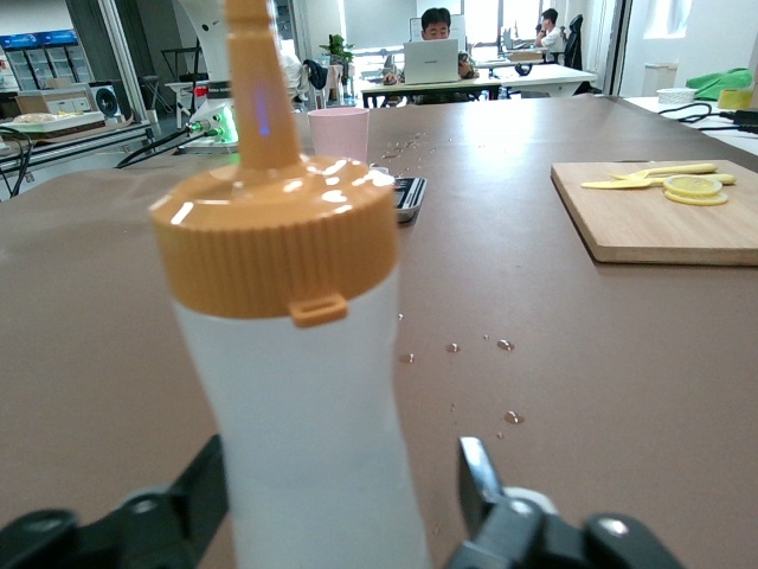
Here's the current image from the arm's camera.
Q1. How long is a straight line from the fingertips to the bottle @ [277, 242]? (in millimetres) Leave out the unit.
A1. 108

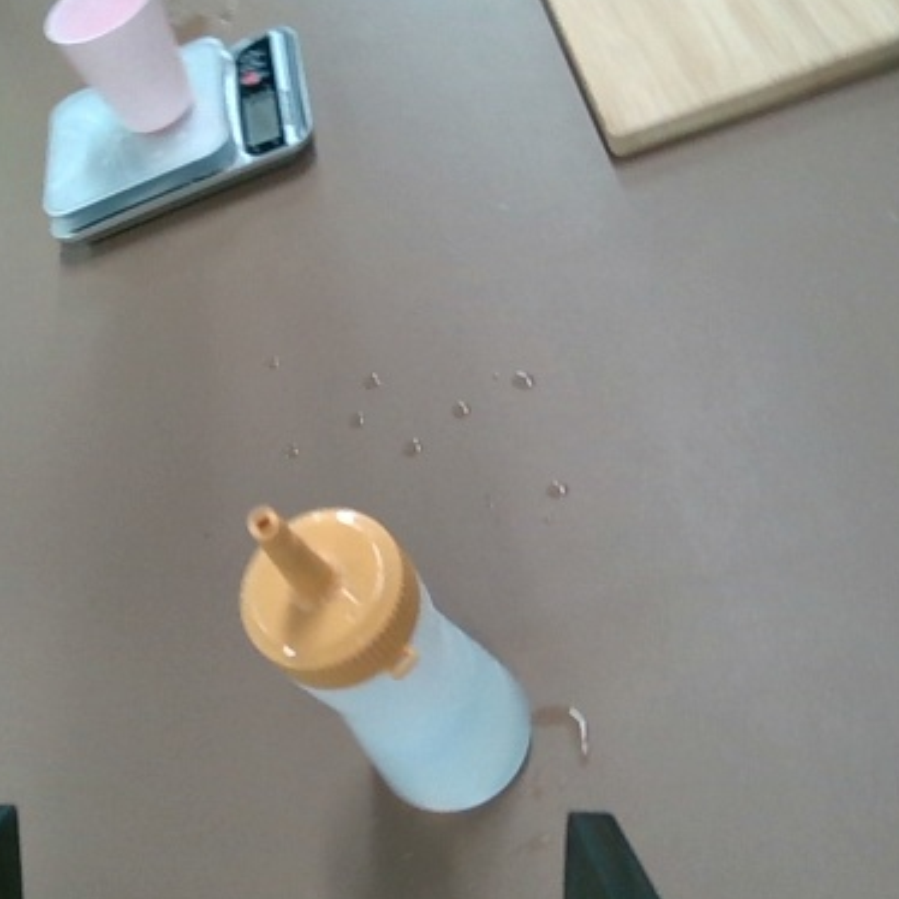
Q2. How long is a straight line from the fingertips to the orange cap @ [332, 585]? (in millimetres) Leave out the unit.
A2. 117

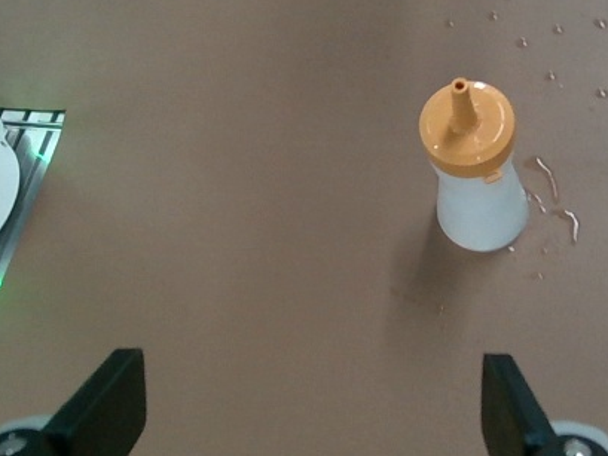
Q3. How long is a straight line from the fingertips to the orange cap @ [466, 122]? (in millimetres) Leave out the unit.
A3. 181

